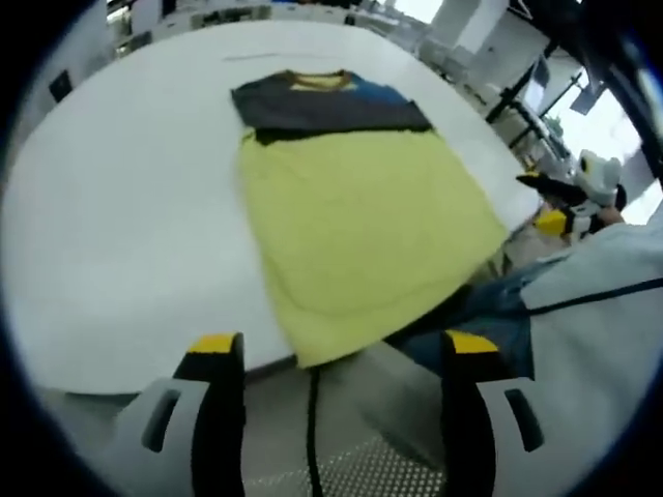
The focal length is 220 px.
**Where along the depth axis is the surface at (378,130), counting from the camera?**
30.3 centimetres

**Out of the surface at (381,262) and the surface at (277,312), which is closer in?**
the surface at (277,312)

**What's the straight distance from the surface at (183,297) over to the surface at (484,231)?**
37.9 centimetres

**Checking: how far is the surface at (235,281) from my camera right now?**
16.9 centimetres

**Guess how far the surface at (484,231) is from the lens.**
28.0 centimetres

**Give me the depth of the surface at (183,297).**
14.9 centimetres

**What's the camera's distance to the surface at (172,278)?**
15.1 centimetres

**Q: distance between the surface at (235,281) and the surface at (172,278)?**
6.3 centimetres

